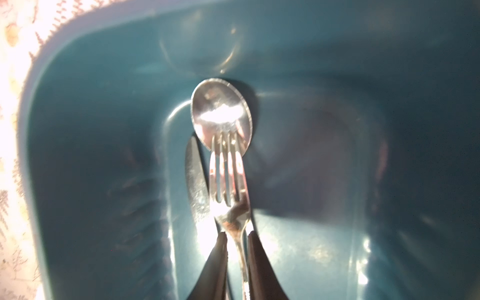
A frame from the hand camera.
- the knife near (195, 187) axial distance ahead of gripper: 1.3 in
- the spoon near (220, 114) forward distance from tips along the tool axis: 1.4 in
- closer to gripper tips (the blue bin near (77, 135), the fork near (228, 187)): The fork
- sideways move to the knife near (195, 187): Left by 1.1 in
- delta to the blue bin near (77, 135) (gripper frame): Left by 2.7 in, up by 2.3 in, forward by 0.2 in
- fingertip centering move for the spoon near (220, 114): Left by 0.3 in, up by 2.3 in
